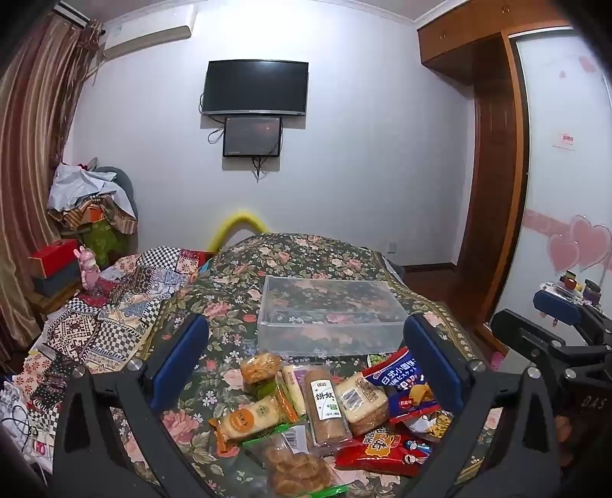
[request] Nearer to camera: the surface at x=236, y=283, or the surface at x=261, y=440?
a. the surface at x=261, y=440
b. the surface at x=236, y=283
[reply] a
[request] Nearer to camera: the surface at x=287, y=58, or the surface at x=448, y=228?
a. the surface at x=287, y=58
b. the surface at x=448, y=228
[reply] a
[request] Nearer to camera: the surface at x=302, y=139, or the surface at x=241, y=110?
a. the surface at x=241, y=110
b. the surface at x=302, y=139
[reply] a
